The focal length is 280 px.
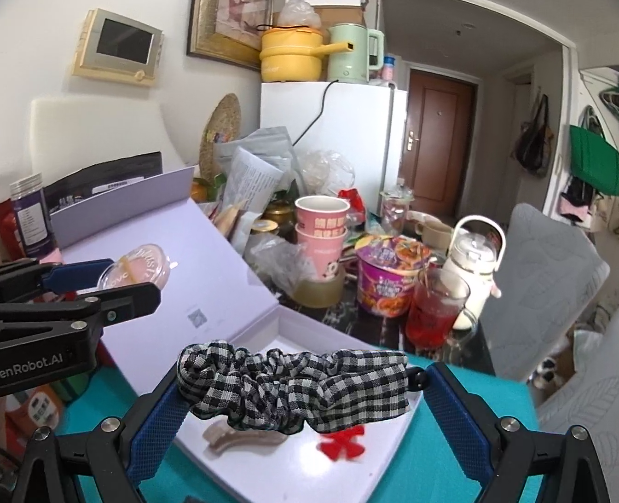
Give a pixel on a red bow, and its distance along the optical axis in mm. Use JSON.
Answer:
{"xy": [344, 441], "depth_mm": 233}

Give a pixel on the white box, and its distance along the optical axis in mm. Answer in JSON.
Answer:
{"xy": [307, 483], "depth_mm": 208}

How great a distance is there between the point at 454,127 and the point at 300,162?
339.6 cm

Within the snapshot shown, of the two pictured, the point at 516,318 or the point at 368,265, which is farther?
the point at 516,318

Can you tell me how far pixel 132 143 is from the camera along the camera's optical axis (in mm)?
494

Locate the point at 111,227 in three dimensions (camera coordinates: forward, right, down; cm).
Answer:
(31.1, -26.3, -3.9)

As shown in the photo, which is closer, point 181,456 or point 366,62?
point 181,456

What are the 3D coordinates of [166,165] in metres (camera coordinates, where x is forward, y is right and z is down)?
(0.553, -0.313, -0.197)

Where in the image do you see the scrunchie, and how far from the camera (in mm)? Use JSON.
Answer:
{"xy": [297, 385], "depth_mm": 97}

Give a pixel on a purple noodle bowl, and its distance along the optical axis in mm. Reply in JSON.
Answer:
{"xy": [386, 280], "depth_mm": 435}

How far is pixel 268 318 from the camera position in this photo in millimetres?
366

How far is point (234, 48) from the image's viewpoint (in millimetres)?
719

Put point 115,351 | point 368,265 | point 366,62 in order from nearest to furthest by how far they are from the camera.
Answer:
1. point 115,351
2. point 368,265
3. point 366,62

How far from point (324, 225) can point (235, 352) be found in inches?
13.42

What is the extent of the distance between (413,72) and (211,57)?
10.906 feet

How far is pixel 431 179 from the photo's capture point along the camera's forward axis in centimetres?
350.0

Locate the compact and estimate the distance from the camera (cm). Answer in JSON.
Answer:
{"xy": [141, 268], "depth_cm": 15.6}

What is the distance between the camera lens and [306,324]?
14.25 inches

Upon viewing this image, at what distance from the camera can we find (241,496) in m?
0.16

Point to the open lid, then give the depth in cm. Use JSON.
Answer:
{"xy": [206, 262], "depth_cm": 35.9}

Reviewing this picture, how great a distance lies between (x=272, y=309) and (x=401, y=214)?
1.660 ft

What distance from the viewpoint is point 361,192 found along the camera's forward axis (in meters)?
0.97

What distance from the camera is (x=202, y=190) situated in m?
0.61
